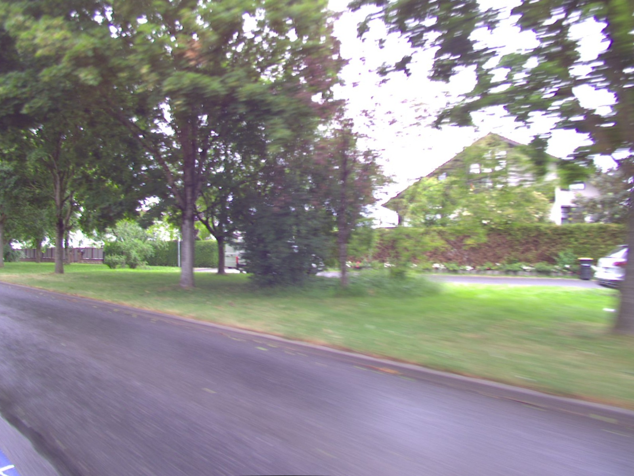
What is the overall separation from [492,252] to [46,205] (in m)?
26.7

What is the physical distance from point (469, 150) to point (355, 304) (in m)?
5.84

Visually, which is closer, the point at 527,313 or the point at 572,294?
the point at 527,313

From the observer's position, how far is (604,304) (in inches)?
426

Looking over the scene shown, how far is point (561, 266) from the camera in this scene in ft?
75.5

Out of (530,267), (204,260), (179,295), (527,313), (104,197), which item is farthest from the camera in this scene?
(204,260)

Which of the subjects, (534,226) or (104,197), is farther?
(534,226)

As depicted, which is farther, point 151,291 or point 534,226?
point 534,226

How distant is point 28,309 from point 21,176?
53.2ft

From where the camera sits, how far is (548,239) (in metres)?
23.5

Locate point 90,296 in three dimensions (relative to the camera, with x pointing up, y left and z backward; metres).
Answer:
(-1.67, 6.59, -11.04)

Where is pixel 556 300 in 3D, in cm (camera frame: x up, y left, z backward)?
(-164, -647, -1126)

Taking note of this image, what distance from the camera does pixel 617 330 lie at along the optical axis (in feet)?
22.0

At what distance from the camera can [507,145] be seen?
10801mm

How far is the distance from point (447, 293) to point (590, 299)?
159 inches

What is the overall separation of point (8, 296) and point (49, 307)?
4.12m

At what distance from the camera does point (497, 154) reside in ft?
37.5

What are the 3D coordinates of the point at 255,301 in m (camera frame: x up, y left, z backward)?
(-1.68, 1.69, -10.67)

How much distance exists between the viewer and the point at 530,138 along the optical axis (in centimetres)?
923

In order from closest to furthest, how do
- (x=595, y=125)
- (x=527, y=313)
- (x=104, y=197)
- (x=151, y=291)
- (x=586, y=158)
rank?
(x=595, y=125) < (x=586, y=158) < (x=527, y=313) < (x=151, y=291) < (x=104, y=197)

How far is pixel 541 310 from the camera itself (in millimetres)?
9347

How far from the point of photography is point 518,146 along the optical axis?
34.2 feet

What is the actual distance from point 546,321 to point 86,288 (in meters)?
14.5
